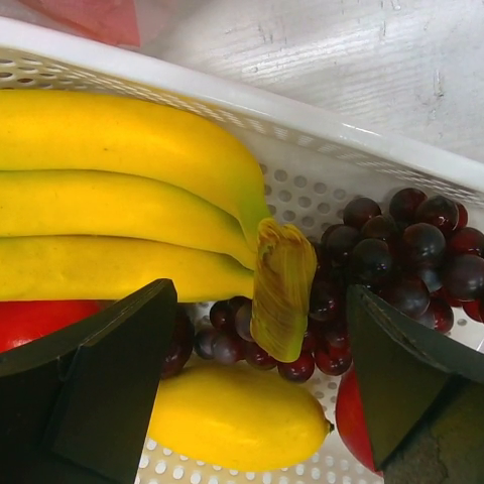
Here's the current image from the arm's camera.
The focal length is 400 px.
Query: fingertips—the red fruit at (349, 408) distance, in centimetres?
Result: About 11.0 centimetres
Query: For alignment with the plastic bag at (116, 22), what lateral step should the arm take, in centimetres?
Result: 5.7 centimetres to the left
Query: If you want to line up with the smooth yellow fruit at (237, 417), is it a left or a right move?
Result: Left
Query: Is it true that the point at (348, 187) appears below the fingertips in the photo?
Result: No
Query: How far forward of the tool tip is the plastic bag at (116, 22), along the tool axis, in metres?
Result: About 0.081 metres
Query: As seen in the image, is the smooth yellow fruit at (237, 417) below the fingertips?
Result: Yes
